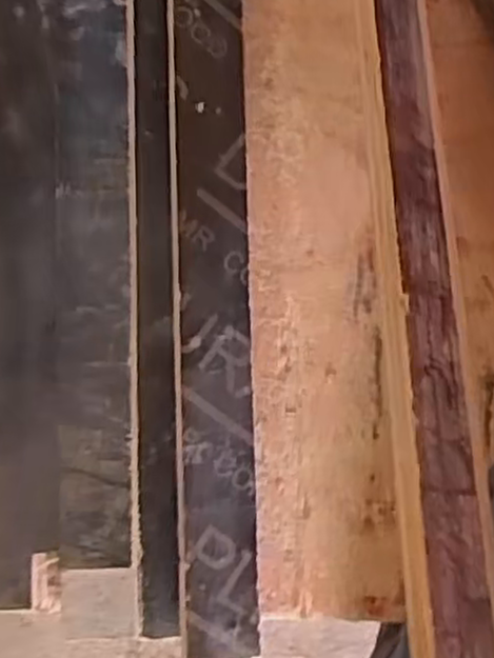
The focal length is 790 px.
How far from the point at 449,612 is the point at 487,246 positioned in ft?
0.822

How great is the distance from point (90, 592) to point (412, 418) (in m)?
0.257

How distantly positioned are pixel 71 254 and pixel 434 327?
231mm

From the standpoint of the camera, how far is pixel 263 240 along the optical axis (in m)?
0.519

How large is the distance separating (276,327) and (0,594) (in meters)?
0.230

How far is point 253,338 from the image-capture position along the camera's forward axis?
51.9 cm

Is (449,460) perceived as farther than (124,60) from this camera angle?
No

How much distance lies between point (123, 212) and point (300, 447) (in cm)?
18.8

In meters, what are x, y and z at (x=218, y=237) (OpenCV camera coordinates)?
(-0.016, -0.059, 0.499)

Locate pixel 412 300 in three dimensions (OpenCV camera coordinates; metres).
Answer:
(0.080, -0.014, 0.373)

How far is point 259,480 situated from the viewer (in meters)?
0.519

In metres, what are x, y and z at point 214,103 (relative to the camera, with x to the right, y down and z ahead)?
(-0.019, -0.144, 0.498)

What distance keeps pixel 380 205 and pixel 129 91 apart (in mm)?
198

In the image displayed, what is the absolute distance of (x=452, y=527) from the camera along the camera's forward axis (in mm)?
358

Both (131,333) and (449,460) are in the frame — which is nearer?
(449,460)

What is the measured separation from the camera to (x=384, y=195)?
38.9 cm

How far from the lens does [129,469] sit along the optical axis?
0.498m

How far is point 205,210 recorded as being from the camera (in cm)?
49.7

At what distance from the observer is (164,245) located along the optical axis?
500 mm

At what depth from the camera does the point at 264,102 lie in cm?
52.0

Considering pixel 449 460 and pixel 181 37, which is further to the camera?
pixel 181 37
